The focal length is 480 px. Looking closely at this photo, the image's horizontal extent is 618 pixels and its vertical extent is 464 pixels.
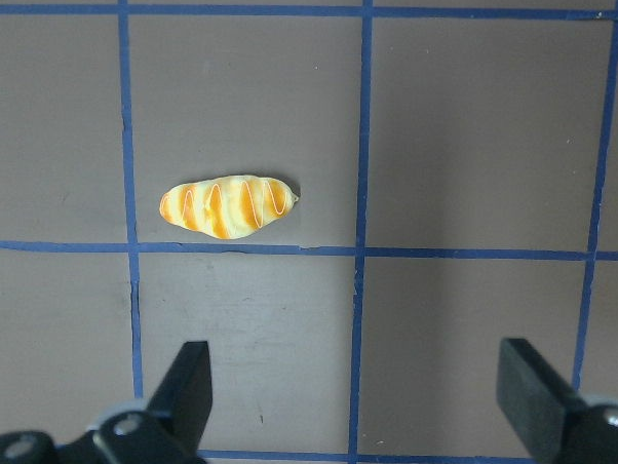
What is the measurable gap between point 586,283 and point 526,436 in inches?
17.28

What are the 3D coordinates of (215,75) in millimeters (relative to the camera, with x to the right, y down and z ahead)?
(-93, -155, 477)

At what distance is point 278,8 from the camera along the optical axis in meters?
0.464

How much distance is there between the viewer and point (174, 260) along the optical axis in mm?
511

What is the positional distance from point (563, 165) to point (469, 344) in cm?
20.8

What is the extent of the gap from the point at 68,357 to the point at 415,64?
48.2 cm

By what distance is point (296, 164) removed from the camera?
48.8cm

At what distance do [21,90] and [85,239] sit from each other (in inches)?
6.35

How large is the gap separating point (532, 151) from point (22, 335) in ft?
1.885

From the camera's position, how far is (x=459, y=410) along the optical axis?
20.70 inches

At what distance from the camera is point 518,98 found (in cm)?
46.7

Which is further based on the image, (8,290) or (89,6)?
(8,290)

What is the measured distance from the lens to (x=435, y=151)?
0.480m

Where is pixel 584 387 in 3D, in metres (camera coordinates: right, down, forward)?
(0.300, 0.170, 0.515)

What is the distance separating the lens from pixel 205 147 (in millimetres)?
489

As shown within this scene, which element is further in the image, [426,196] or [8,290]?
[8,290]

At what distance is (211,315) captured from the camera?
1.705 ft

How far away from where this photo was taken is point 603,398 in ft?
1.694

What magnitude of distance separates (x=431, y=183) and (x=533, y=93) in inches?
5.13

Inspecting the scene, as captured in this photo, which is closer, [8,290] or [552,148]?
[552,148]

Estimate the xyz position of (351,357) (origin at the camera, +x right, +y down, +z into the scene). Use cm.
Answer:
(4.6, 13.7, 52.1)
